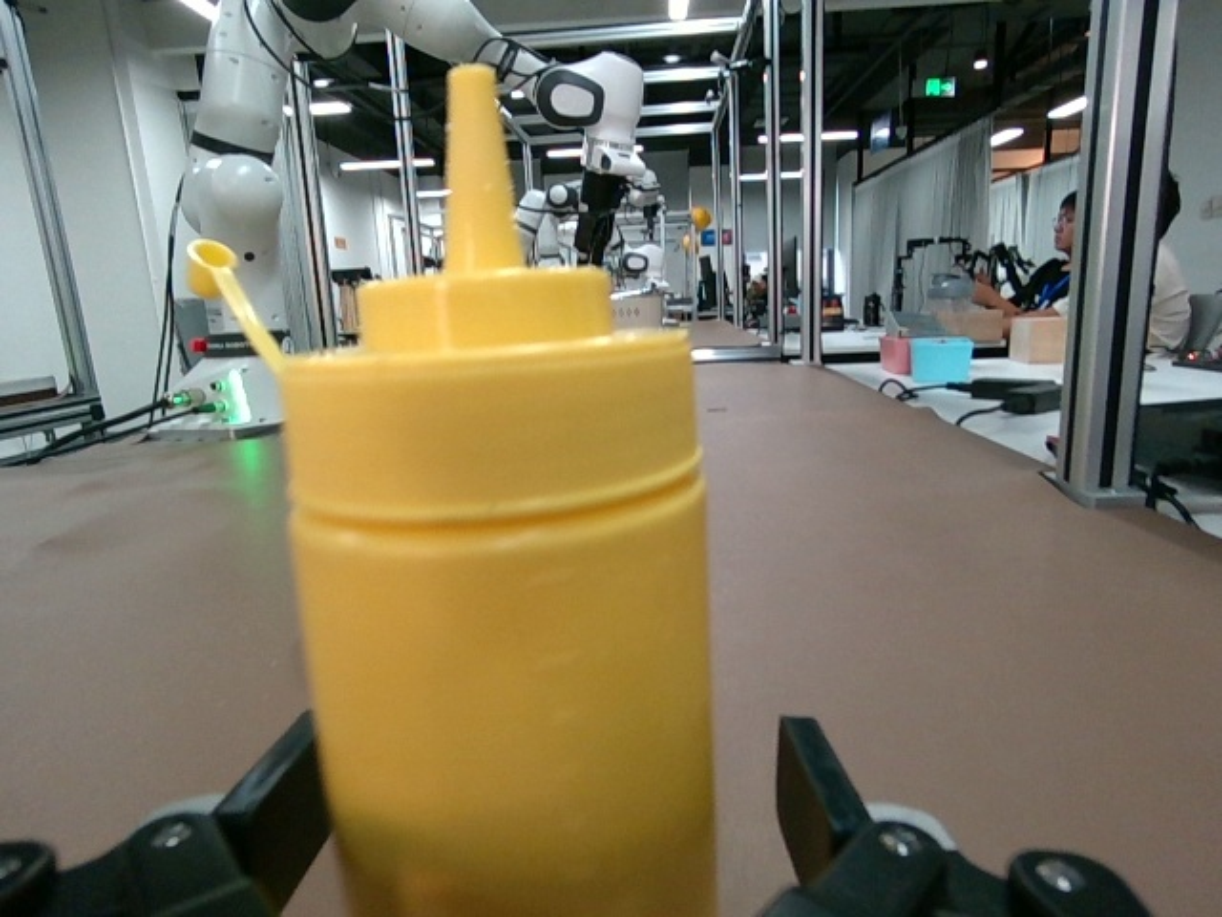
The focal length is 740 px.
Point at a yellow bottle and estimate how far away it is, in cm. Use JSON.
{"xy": [499, 486], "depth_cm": 8.5}
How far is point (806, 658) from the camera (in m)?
0.344
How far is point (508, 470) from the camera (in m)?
0.085
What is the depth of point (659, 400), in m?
0.094
